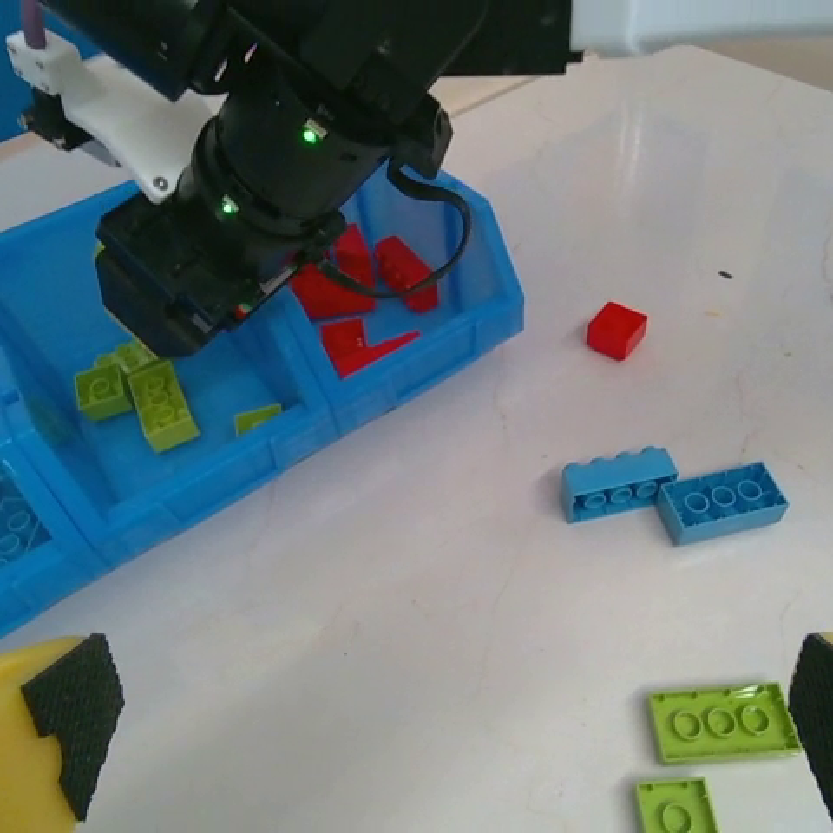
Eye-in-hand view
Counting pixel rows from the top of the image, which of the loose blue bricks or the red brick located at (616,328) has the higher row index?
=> the loose blue bricks
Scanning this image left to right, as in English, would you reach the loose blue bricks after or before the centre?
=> after
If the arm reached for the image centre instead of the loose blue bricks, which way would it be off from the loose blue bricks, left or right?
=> left
